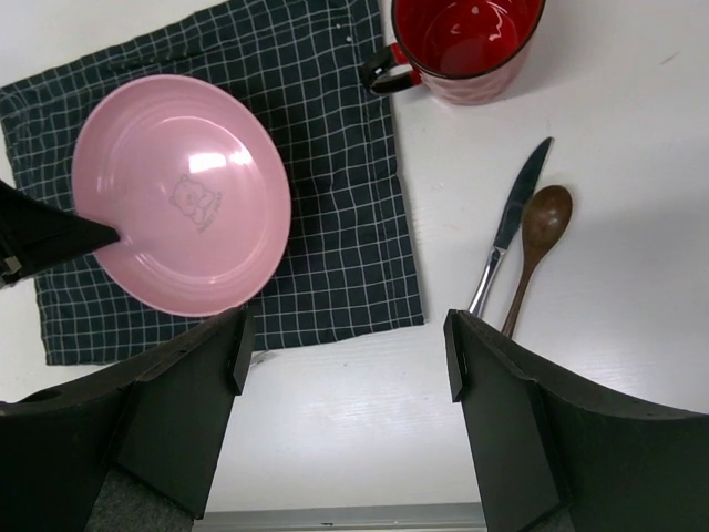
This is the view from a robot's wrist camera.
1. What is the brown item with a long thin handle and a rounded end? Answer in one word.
Spoon
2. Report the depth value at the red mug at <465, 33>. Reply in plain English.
I'd say 12.7 inches.
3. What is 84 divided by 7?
84 divided by 7 is 12.
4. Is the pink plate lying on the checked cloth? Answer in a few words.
Yes, it is.
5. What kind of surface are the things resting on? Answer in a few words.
A white tabletop
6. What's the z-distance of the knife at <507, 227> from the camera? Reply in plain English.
Somewhere near 13.3 inches.
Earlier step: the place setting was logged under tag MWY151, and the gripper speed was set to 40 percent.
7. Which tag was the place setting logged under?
The place setting was logged under tag MWY151.
